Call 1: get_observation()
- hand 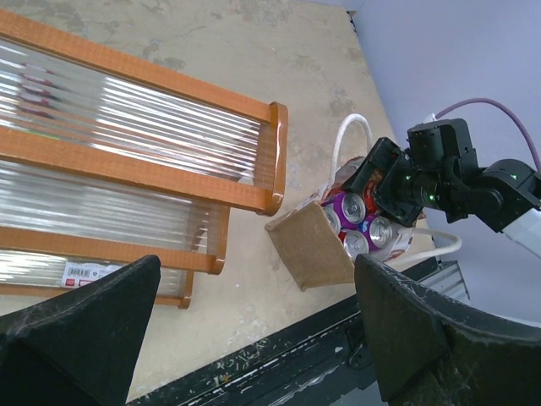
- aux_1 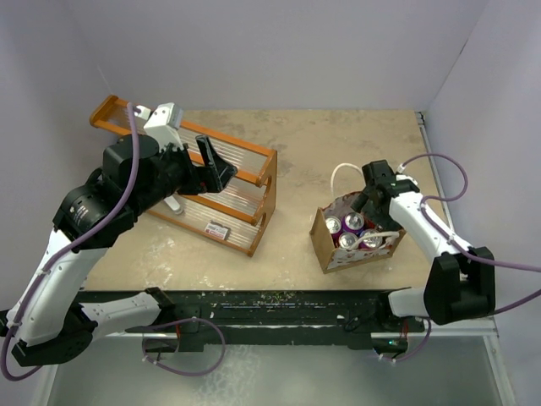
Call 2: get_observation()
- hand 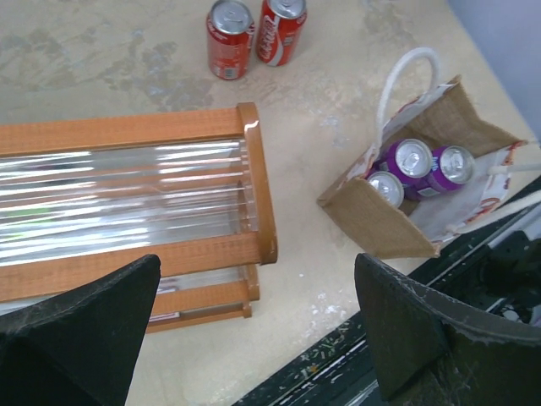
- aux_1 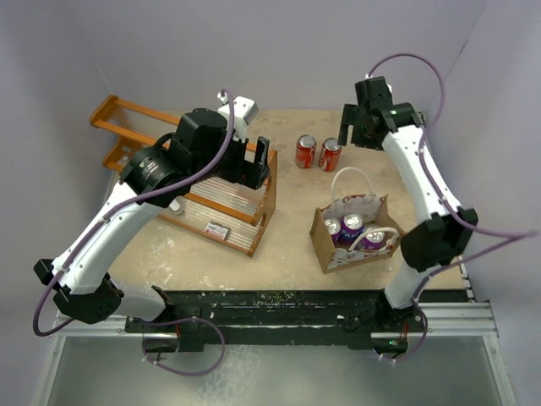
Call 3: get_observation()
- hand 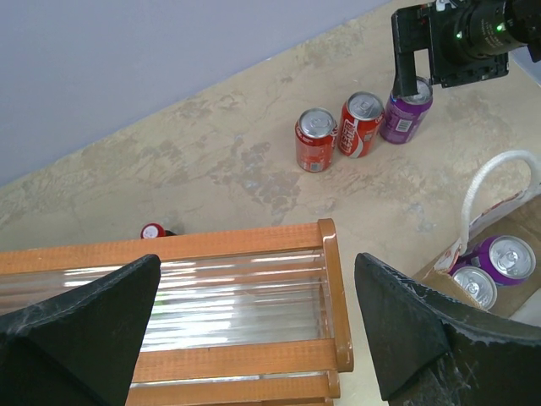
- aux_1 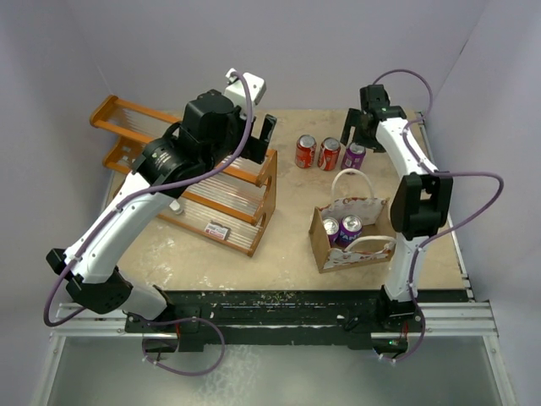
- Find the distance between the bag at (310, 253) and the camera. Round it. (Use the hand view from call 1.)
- around 54 cm
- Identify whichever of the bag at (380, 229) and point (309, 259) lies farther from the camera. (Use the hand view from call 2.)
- point (309, 259)
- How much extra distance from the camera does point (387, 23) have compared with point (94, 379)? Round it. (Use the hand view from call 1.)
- around 76 cm
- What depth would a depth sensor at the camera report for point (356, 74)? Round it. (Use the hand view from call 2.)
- around 58 cm
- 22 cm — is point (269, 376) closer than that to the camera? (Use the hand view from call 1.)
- no
